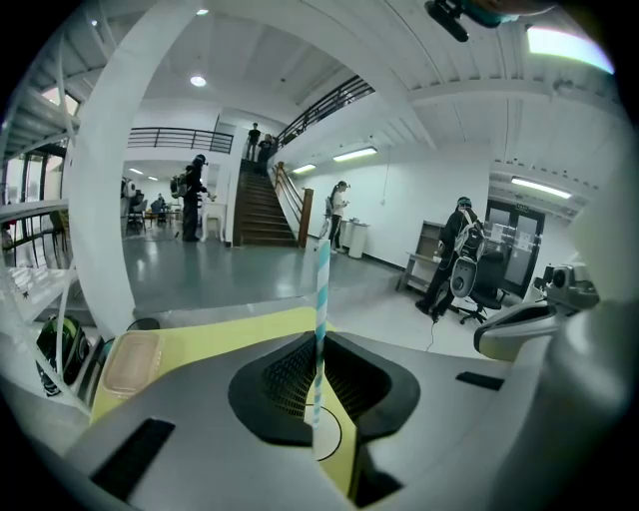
Input: The surface at <330, 148> — depth?
Output: About 3.20 m.
Input: hey which is further back, the surface at <403, 151> or the surface at <221, 255>
Output: The surface at <403, 151>.
Input: Estimate the camera's range to the surface at <230, 306>.
Output: About 1.03 m.
Input: What's the distance to the surface at <272, 177> from the camera position?
Output: About 4.84 m.
Input: the surface at <411, 208> further than 6 m from cam
Reply YES or NO.
Output: NO.
Input: distance from camera to the surface at <178, 239>?
Output: About 2.39 m.
